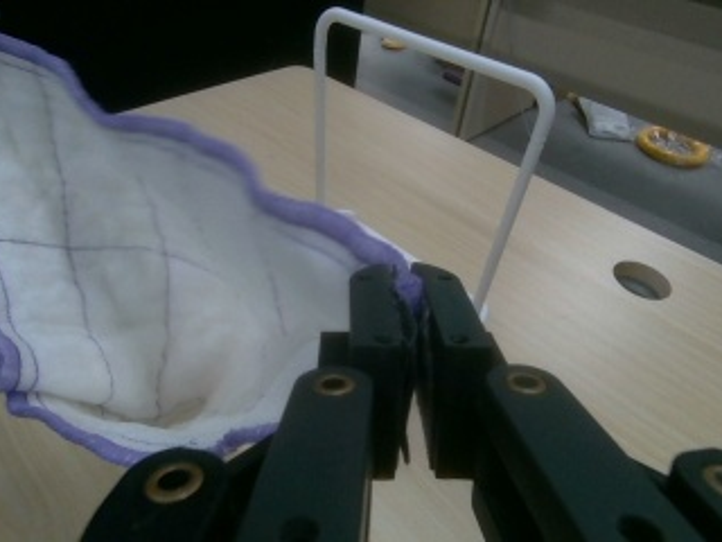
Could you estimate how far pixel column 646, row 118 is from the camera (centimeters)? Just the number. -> 138.5
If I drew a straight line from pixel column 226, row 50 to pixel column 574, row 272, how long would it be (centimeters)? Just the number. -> 112.5
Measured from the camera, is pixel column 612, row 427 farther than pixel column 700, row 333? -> No
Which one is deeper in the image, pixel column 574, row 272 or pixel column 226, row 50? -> pixel column 226, row 50
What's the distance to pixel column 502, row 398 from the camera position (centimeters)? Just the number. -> 6.6
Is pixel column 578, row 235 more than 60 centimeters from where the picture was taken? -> No
